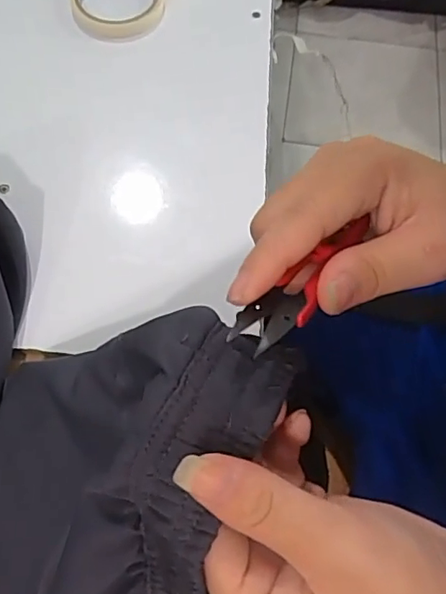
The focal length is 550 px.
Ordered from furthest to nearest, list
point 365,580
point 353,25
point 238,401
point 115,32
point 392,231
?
point 353,25
point 115,32
point 392,231
point 238,401
point 365,580

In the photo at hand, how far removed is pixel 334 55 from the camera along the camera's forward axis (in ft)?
4.83

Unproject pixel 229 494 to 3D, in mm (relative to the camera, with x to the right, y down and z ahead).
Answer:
(2, 61, 176)

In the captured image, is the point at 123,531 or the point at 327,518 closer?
the point at 327,518

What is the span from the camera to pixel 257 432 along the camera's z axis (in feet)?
0.64

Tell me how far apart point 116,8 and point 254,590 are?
1.781 ft

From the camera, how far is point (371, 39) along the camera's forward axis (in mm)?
1521

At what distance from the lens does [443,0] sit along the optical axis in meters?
1.56

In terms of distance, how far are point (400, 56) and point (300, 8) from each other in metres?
0.32

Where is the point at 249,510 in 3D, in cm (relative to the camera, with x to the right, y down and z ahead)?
(0.8, 6.5, 17.7)

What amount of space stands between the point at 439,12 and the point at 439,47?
119mm

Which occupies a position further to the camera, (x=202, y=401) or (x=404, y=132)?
(x=404, y=132)

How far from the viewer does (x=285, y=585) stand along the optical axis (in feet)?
0.62

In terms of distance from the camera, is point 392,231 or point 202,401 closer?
point 202,401

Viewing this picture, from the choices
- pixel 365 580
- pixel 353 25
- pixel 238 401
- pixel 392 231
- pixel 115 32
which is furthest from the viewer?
pixel 353 25

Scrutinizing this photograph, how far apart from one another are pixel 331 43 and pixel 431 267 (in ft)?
4.79

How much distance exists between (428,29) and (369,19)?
0.19 meters

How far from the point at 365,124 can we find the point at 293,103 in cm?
27.3

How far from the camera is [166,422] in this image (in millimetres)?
191

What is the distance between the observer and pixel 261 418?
0.20m

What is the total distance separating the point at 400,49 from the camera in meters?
1.56

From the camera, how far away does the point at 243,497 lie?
17.7 cm

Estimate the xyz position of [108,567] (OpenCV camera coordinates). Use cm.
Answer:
(-4.3, 10.1, 21.2)
